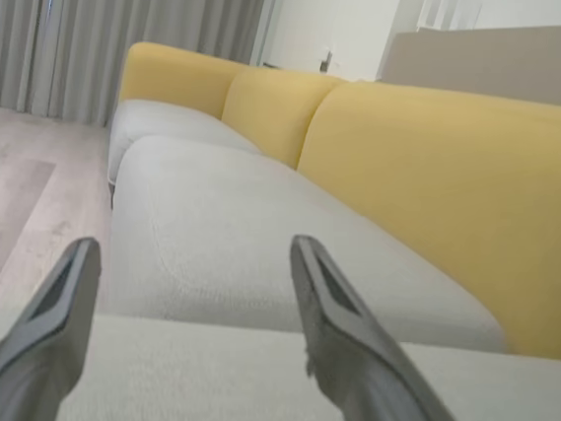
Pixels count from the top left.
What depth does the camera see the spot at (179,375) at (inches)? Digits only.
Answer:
13.3
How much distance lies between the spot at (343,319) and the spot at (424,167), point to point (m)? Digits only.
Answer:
1.082
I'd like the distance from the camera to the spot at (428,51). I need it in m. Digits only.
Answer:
1.718
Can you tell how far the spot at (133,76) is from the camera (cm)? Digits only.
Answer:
267.1
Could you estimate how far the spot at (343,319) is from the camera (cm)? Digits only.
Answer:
8.3
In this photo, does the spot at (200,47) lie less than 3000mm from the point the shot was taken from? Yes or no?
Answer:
no
